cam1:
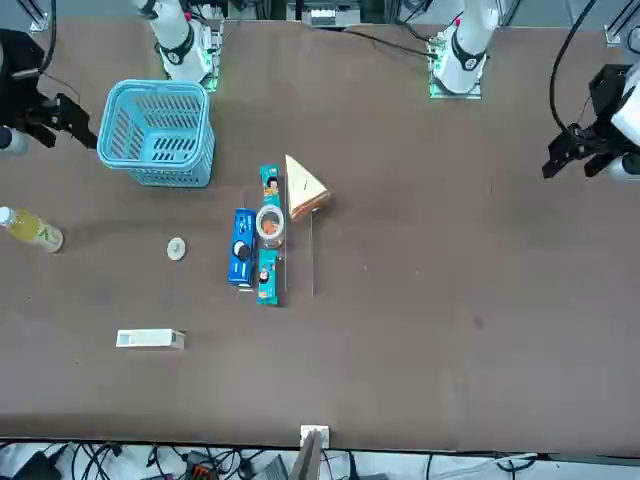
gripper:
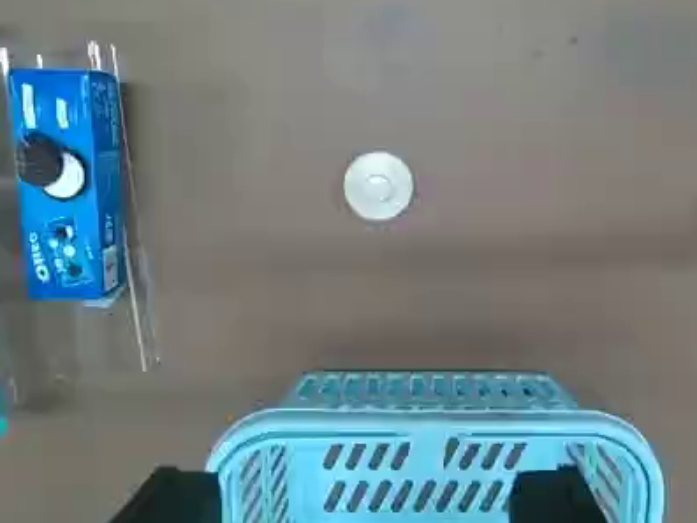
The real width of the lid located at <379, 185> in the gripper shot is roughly 6 cm.
